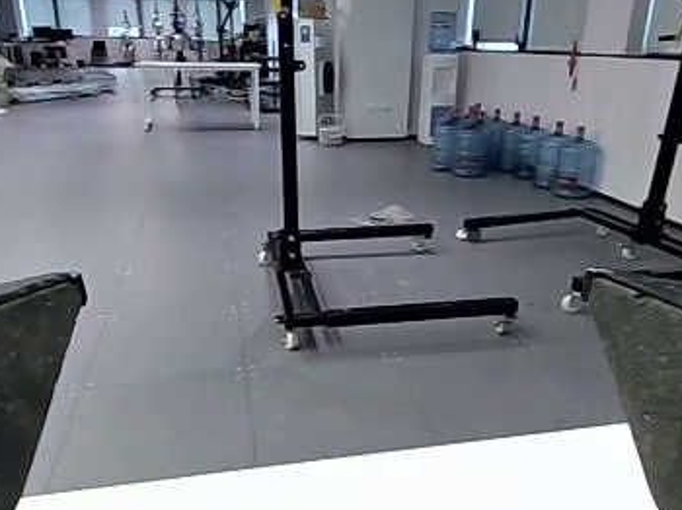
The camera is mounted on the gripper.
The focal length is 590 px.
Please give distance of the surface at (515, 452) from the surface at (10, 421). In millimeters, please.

I get 417 mm.

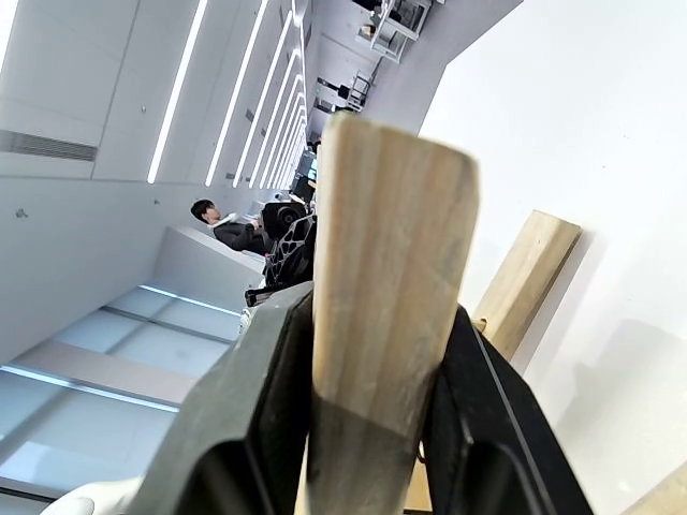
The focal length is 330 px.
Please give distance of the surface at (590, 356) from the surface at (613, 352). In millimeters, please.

I get 13 mm.

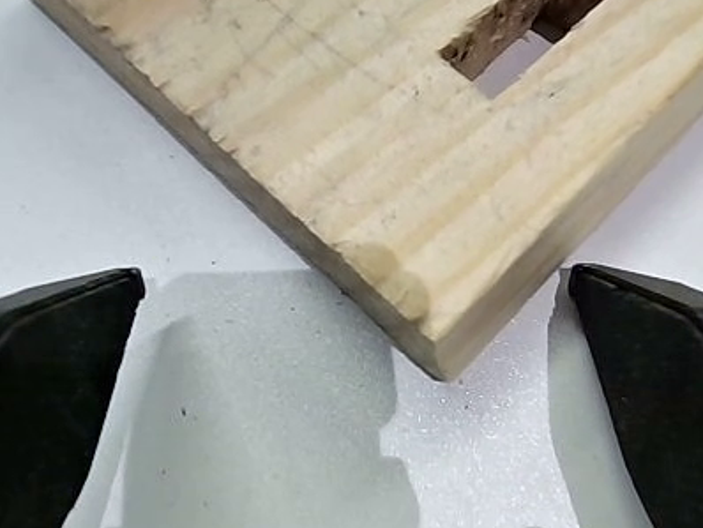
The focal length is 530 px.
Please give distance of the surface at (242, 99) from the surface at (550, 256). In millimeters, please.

I get 59 mm.

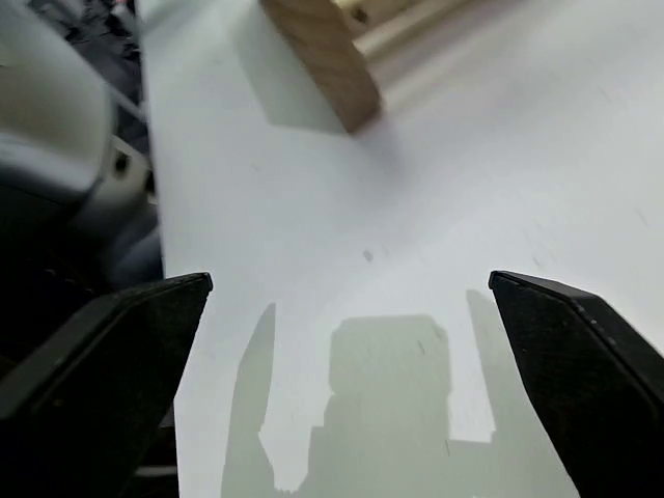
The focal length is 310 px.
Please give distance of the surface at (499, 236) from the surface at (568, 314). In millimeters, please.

I get 72 mm.

